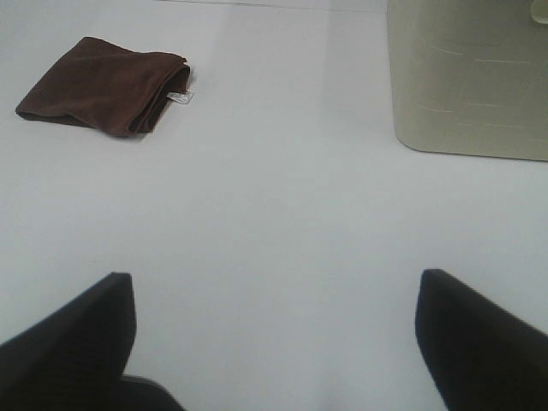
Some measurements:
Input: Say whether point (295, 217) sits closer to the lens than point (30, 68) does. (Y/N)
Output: Y
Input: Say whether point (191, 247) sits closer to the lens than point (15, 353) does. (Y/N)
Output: N
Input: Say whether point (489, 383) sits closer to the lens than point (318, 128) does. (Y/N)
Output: Y
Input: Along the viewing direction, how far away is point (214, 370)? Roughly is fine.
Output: Approximately 337 millimetres
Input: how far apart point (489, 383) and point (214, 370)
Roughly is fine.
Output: Approximately 285 millimetres
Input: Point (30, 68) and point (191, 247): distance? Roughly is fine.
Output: Approximately 332 millimetres
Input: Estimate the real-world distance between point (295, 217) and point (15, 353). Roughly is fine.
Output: Approximately 351 millimetres
